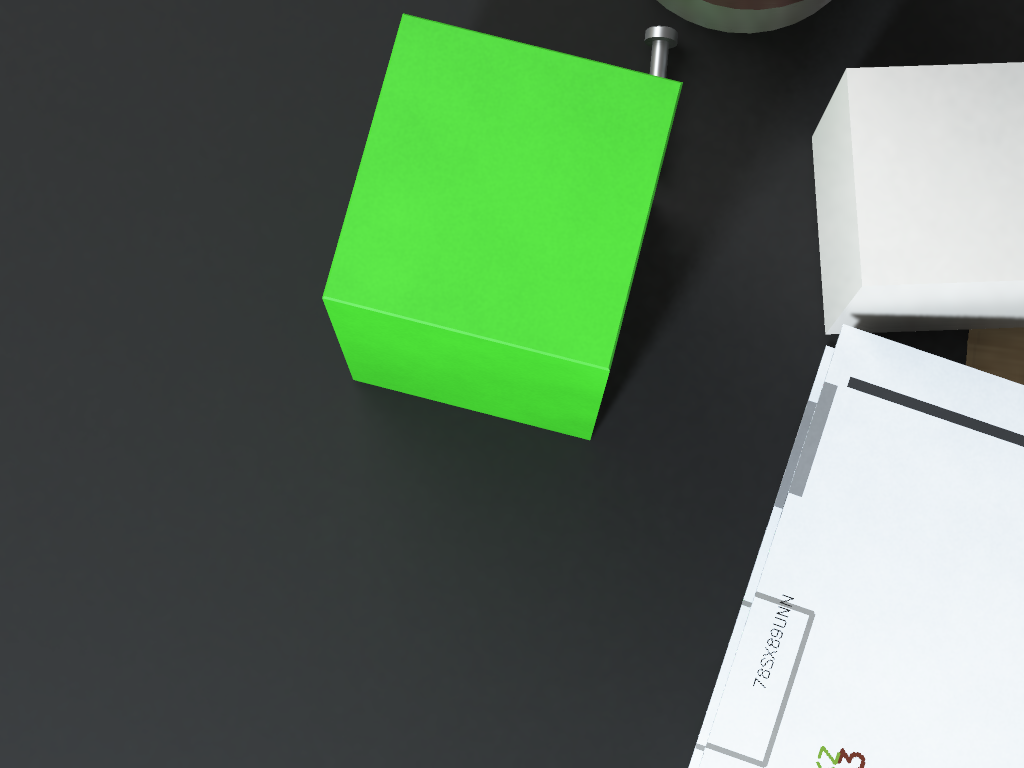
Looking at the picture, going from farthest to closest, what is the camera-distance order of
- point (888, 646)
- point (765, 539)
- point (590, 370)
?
point (765, 539) > point (888, 646) > point (590, 370)

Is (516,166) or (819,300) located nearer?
(516,166)

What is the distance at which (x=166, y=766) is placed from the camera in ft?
1.423

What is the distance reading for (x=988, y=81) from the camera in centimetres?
41.5

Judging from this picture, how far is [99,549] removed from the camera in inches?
17.41

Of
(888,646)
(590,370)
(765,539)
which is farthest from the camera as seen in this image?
(765,539)

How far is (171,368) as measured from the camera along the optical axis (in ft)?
1.477

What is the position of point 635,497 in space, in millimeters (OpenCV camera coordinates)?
(28, 25, 445)

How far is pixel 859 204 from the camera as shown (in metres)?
0.409

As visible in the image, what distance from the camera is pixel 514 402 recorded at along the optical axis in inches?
16.73

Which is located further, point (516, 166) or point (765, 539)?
point (765, 539)

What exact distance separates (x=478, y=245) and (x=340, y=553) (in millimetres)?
100

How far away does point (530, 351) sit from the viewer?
369 millimetres

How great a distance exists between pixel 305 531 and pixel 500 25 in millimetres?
127

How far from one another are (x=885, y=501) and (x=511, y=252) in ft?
0.347

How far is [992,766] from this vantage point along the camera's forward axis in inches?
16.19

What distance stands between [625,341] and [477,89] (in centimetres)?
9.3

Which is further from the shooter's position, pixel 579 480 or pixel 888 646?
pixel 579 480

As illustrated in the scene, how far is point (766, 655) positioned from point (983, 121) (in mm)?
120

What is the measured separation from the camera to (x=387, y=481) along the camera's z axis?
44.6 centimetres

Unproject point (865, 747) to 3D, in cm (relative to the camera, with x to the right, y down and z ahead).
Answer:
(7.3, 7.5, 41.2)

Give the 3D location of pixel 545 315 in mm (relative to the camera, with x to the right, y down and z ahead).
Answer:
(6, -13, 370)

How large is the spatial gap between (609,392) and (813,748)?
9.2cm
